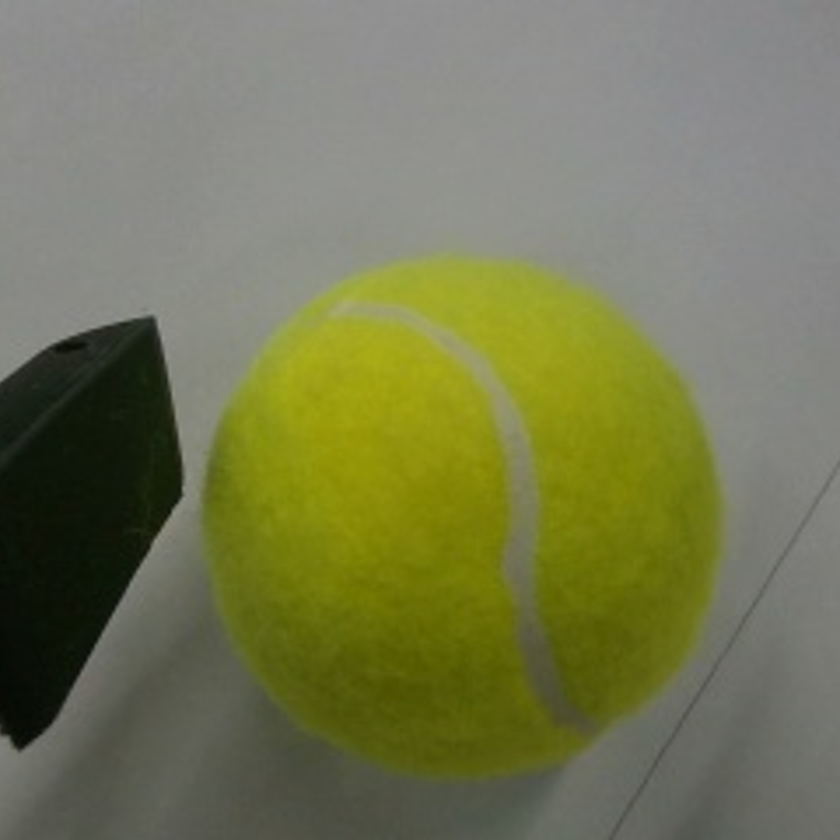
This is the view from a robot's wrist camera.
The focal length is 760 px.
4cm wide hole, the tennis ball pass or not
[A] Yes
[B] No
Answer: [B]
